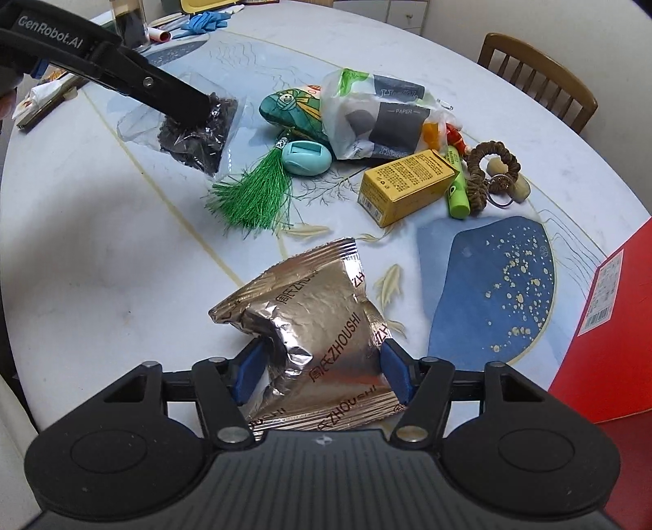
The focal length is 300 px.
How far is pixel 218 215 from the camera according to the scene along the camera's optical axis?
0.214 m

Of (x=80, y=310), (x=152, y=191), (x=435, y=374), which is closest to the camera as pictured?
(x=435, y=374)

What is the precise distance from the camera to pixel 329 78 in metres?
0.216

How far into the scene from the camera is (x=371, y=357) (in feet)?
0.417

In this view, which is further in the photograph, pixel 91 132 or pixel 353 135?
pixel 91 132

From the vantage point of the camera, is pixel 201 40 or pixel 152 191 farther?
pixel 201 40

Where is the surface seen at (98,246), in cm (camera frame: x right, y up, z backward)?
(-17.8, 2.1, -19.4)

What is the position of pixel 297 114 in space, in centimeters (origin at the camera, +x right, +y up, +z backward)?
(-2.1, 13.2, -23.1)

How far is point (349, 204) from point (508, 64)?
1.078 meters

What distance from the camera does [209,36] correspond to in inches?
16.72

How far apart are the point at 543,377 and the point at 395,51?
1.694ft

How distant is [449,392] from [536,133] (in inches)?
17.78

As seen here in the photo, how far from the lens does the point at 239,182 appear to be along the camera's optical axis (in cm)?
22.7

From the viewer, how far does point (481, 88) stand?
1.246 ft

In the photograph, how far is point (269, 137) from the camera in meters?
0.262

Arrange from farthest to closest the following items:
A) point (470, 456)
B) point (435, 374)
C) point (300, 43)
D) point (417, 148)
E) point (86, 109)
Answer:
point (300, 43) → point (86, 109) → point (417, 148) → point (435, 374) → point (470, 456)

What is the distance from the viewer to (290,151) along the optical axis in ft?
0.744

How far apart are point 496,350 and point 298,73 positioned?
1.240ft

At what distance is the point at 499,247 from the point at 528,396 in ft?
0.612

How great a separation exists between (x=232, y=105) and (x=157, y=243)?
0.112 meters

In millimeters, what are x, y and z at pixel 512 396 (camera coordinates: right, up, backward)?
(57, -37, -73)

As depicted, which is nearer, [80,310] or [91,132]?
[80,310]

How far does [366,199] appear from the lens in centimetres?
21.9
